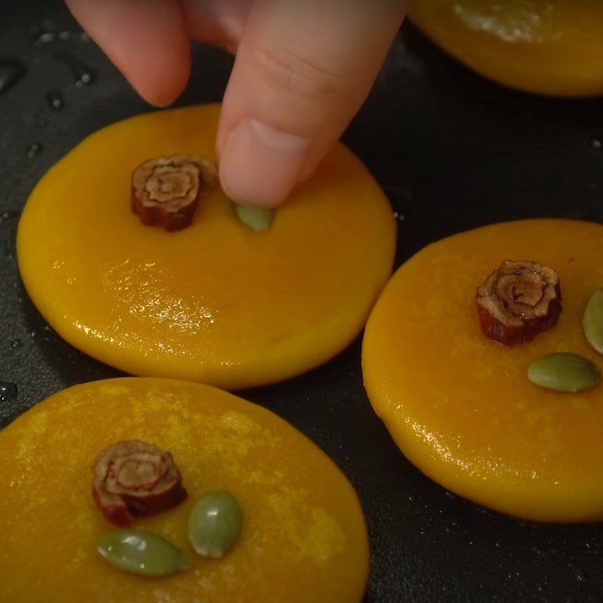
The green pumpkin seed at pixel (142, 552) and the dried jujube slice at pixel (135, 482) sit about 1.1 centimetres from each other.
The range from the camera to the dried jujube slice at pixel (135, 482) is 20.5 centimetres.
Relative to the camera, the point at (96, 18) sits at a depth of 24.9 centimetres.
